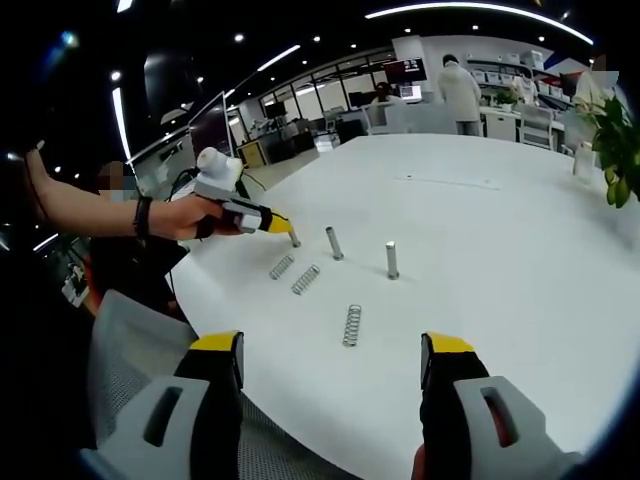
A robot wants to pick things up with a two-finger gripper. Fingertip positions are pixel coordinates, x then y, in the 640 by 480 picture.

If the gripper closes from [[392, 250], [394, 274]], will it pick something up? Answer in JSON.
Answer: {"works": true}

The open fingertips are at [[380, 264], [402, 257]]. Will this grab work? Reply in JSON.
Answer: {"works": true}

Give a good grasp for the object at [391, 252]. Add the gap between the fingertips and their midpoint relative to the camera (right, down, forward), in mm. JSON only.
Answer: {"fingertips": [[387, 273], [397, 251]], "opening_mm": 43, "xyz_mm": [85, 23, 270]}

